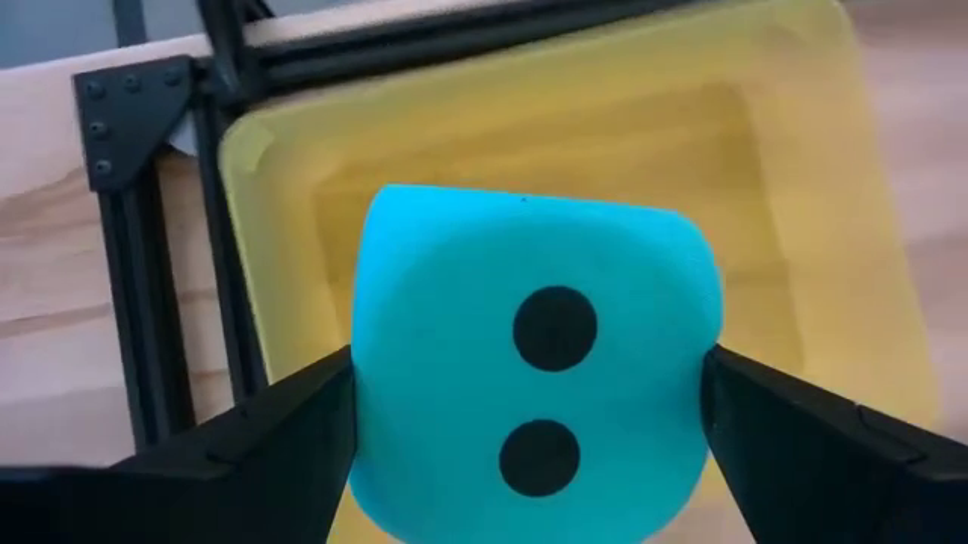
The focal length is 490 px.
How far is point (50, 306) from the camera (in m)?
0.265
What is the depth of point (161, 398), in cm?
24.5
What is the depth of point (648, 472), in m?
0.097
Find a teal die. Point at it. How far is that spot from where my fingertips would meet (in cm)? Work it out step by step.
Where the fingertips would meet: at (533, 361), depth ≈ 11.0 cm
Teal die: at (530, 378), depth ≈ 9.4 cm
Forward = object depth - fingertip depth = 9.4 - 11.0 = -1.6 cm
Right of the fingertips ≈ -0.2 cm
Down from the fingertips ≈ 0.0 cm
Straight-line distance = √(forward² + right² + down²) = √((-1.6)² + (-0.2)² + 0.0²) = 1.6 cm
